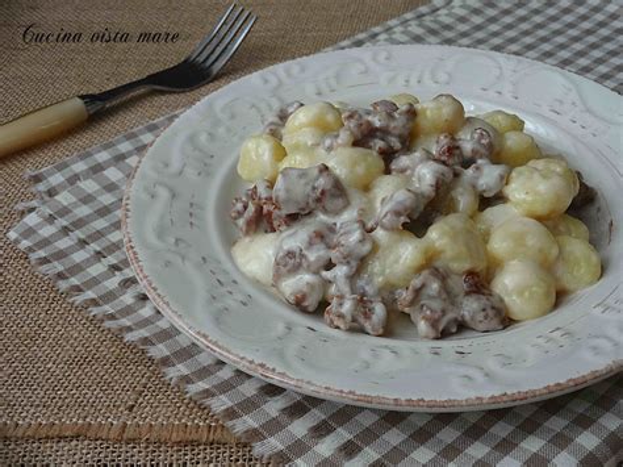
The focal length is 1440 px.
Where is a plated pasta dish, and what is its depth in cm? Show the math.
Location: (409, 216)
Opposite edges: (235, 197), (588, 240)
Size in the image = √((588 − 235)² + (240 − 197)²) = 356 px
Real size ≈ 14.1 cm
Depth = focal length × real size ÷ size in the image = 1440 × 14.1 ÷ 356 = 57.0 cm
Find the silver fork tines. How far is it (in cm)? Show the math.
Location: (192, 63)
Opposite edges: (88, 113), (256, 19)
Size in the image = √((256 − 88)² + (113 − 19)²) = 193 px
Real size ≈ 10.8 cm
Depth = focal length × real size ÷ size in the image = 1440 × 10.8 ÷ 193 = 80.6 cm
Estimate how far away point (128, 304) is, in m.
0.600
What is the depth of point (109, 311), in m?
0.596
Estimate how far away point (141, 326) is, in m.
0.586
